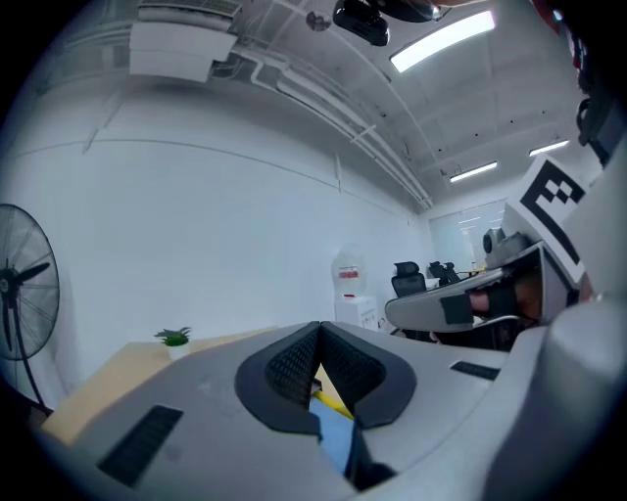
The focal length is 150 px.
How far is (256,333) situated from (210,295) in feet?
1.220

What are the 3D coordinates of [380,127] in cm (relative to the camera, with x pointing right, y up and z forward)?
(116.4, 226.0, 212.6)

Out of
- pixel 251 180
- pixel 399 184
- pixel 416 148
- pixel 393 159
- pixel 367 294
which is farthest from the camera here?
pixel 399 184

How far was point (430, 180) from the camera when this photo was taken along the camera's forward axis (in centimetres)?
358.9

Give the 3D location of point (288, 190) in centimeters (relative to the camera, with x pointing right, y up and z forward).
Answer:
(-25.8, 54.6, 127.0)

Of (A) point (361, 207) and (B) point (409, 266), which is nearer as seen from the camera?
(B) point (409, 266)

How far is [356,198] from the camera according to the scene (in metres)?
1.943

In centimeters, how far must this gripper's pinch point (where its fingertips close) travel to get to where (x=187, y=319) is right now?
100.2

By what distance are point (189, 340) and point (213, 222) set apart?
746mm

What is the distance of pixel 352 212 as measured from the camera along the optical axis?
5.935 feet

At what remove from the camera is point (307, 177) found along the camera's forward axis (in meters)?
1.443

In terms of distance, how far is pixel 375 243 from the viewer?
203.2 centimetres

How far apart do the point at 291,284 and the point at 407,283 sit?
3.895 ft

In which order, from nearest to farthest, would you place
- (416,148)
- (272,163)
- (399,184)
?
(272,163) → (416,148) → (399,184)

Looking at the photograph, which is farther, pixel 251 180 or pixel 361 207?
pixel 361 207

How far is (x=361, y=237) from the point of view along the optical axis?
6.043 ft

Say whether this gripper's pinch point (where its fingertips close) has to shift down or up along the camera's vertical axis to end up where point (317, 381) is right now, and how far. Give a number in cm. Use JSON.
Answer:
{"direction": "down", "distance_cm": 29.0}

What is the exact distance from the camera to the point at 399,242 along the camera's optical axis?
2.612m

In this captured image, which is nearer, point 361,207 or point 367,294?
point 367,294

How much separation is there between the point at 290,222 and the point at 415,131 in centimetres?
326.4

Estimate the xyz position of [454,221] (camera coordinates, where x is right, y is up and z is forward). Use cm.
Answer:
(382.2, 80.9, 321.9)

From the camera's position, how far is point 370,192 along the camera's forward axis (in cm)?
226.3

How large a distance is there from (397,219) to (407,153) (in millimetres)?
1483

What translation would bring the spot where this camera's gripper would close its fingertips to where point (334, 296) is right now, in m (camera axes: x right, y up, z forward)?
(0.160, -0.393, 1.264)

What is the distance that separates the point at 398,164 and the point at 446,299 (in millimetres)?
2758

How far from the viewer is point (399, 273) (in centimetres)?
144.9

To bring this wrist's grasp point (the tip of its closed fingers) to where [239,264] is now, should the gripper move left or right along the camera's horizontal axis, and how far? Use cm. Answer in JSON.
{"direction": "left", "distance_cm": 52.2}
